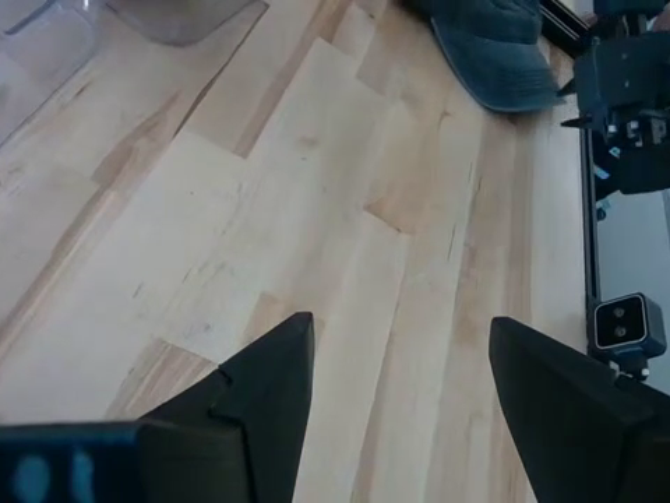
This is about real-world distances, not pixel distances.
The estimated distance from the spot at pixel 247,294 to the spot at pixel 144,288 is 54 mm.
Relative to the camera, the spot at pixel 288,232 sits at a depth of 294 mm.
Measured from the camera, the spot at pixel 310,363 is 97 mm away.
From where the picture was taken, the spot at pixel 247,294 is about 266 mm away.
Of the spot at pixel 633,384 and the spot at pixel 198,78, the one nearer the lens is the spot at pixel 633,384.
